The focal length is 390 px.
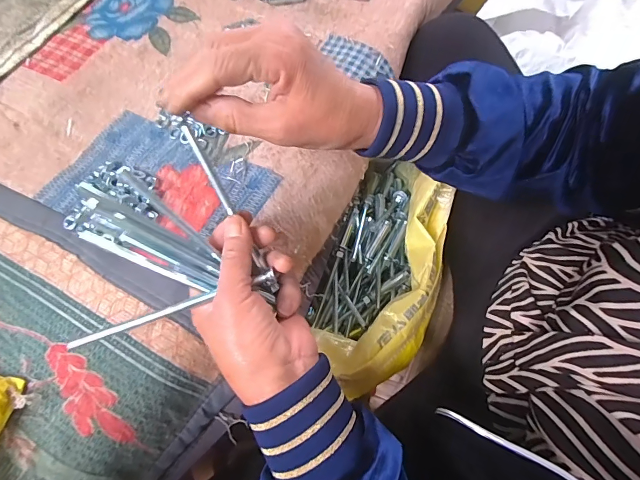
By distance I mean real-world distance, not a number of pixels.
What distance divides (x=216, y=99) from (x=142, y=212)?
0.492 feet

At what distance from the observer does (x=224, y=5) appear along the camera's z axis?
472mm

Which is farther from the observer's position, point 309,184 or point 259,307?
point 309,184

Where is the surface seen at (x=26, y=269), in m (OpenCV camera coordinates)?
(-0.243, 0.025, 0.326)

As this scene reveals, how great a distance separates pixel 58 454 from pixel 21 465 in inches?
0.90

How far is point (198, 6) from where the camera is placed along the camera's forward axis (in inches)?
18.50

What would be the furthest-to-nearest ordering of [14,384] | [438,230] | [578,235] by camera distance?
[438,230]
[578,235]
[14,384]

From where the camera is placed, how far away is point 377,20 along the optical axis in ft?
1.460

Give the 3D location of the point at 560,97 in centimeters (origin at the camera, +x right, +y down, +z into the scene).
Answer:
(17.8, -10.5, 29.2)

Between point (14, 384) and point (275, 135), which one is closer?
point (275, 135)

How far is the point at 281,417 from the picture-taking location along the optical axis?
0.229m

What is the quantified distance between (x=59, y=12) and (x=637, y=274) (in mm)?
612

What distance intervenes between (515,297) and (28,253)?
415 mm

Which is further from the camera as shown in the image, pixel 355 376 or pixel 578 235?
pixel 578 235

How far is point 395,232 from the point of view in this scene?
0.478 m

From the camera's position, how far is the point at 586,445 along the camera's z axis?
0.213m

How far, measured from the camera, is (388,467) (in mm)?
234

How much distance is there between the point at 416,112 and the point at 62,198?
32.0 cm

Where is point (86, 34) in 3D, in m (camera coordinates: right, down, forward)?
(-0.264, -0.232, 0.445)

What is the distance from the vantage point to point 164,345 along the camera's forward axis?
29.2cm

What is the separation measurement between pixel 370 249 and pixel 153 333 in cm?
25.4

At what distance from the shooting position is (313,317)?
447mm

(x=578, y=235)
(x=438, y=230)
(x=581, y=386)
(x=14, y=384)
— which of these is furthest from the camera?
(x=438, y=230)
